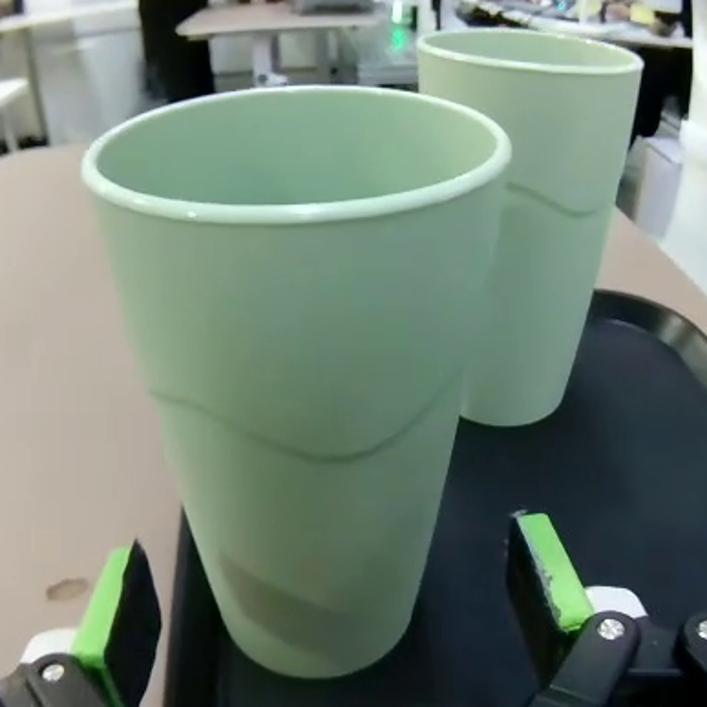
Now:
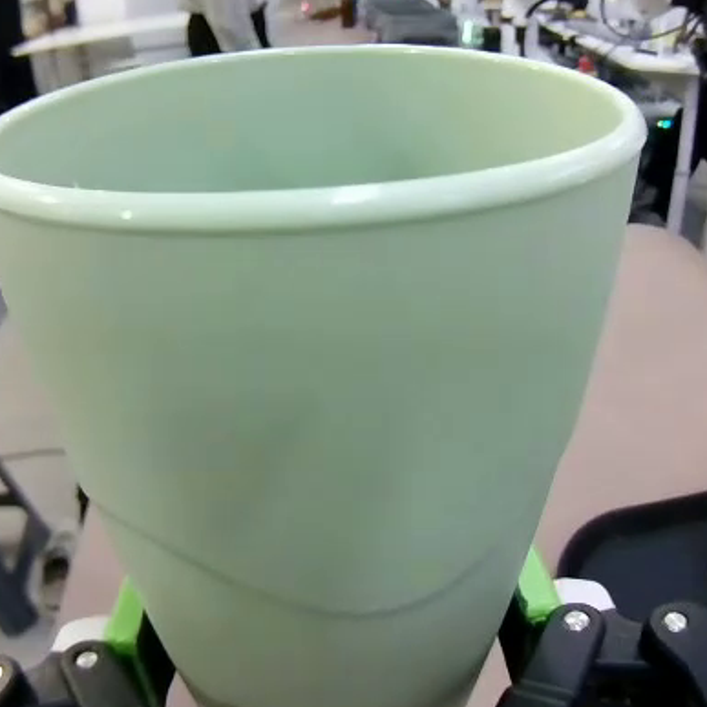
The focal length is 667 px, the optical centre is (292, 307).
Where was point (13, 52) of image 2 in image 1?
out of view
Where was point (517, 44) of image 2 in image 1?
[433, 11]
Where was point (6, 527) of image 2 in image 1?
out of view
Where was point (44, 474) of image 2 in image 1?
out of view
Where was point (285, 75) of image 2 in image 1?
moved
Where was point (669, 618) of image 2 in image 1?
on the gripper
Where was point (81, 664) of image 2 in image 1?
on the gripper
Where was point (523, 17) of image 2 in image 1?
out of view
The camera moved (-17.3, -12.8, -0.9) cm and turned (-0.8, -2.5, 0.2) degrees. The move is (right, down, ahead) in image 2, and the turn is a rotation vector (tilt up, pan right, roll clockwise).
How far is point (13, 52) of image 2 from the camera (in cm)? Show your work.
Match in image 1: out of view, so can't triangulate
Depth by eye ≈ 278.8 cm
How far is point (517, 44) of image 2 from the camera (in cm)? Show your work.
Match in image 1: (433, 11)
Lens distortion: too large to triangulate
Depth by eye ≈ 181.8 cm
